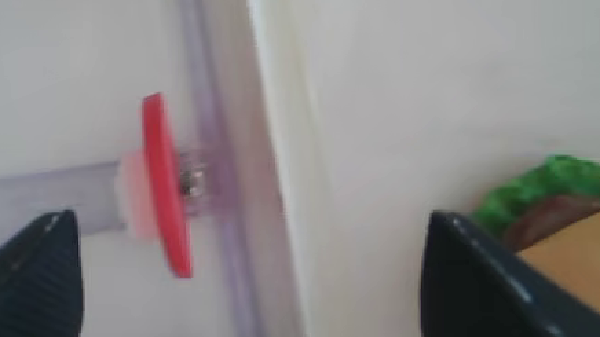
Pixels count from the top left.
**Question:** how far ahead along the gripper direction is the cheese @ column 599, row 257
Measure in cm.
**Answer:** 14.5 cm

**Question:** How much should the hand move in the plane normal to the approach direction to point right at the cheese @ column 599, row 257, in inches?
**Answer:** right 6.1 in and down 4.3 in

